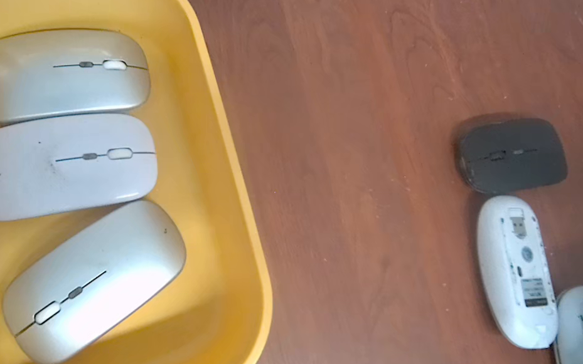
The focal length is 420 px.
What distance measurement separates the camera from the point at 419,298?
13.70 inches

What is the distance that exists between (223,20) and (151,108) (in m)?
0.096

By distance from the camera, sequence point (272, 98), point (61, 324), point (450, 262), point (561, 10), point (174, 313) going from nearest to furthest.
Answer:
1. point (61, 324)
2. point (174, 313)
3. point (272, 98)
4. point (450, 262)
5. point (561, 10)

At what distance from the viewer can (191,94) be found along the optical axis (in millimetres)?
280

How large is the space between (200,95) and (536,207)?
321mm

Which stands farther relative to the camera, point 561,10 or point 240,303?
point 561,10

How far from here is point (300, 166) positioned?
1.099 ft

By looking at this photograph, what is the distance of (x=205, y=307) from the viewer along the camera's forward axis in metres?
0.282

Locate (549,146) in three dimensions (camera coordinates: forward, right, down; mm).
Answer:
(410, 228, -30)

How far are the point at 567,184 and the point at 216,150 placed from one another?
0.349 metres

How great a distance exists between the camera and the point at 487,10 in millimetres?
445

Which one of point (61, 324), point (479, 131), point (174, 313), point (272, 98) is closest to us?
point (61, 324)

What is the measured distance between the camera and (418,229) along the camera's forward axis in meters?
0.361

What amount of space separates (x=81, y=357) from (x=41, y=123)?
140 millimetres

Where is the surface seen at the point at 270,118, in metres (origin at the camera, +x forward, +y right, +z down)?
(0.335, -0.019, -0.047)

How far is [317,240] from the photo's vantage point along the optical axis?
0.327 m

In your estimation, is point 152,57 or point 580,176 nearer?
point 152,57

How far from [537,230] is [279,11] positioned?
0.902ft

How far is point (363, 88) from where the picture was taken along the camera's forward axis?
1.222 feet

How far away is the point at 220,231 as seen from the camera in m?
0.284

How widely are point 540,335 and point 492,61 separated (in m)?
0.235

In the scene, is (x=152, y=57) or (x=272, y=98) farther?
(x=272, y=98)

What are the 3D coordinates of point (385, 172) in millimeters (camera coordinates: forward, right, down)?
(362, 75, -7)
